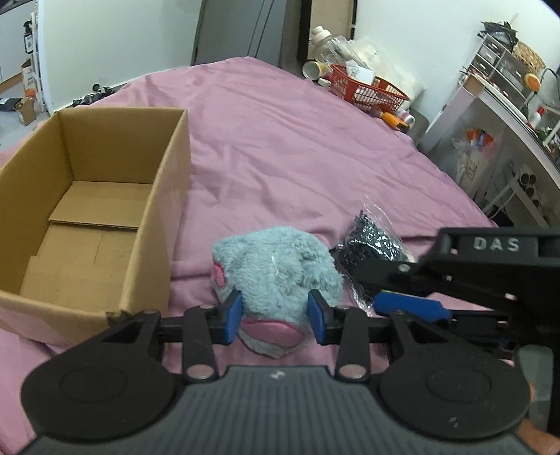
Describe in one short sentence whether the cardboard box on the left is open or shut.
The cardboard box is open.
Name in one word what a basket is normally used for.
Storage
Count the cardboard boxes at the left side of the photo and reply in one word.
One
Depth of the purple sheet near [280, 147] from the viewer? Round it. Use a full sentence.
In this image, the depth of the purple sheet near [280, 147] is roughly 35 centimetres.
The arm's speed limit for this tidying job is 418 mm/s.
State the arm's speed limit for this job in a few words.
418 mm/s
What's the camera's distance to the spot near [371, 242]? Round it. Use a full sentence.
The distance from the camera to the spot near [371, 242] comes out to 22 centimetres.
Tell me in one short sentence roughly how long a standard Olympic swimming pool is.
An Olympic swimming pool is 50 metres long.
